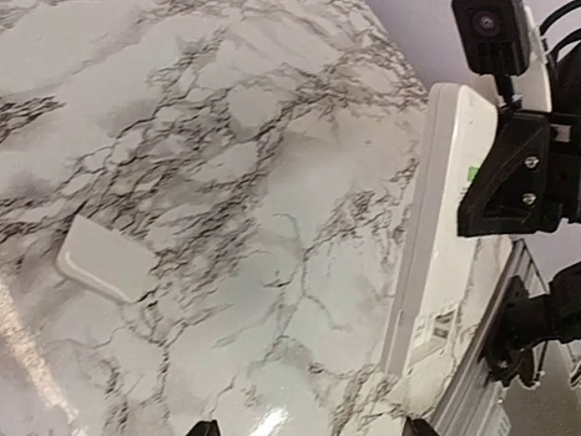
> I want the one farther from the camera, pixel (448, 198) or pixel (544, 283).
pixel (544, 283)
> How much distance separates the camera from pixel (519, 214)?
20.6 cm
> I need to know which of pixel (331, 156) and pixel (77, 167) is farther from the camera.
pixel (331, 156)
